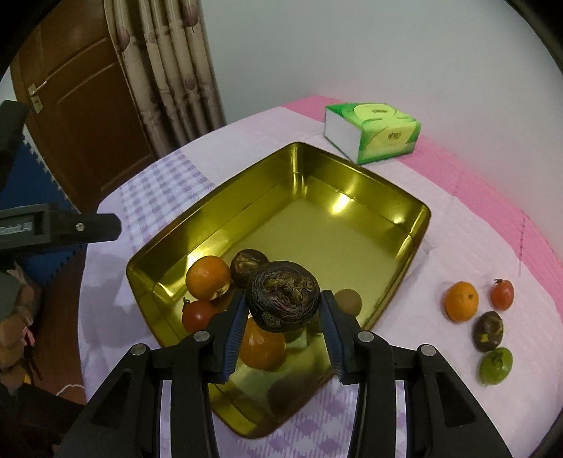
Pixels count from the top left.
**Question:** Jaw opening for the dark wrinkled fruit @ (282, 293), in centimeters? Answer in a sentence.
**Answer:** To fit around the dark wrinkled fruit @ (282, 293), the fingers should spread 3.7cm.

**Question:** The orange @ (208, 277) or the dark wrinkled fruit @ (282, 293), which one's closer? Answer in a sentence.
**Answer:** From the camera's viewpoint, the closer of the dark wrinkled fruit @ (282, 293) and the orange @ (208, 277) is the dark wrinkled fruit.

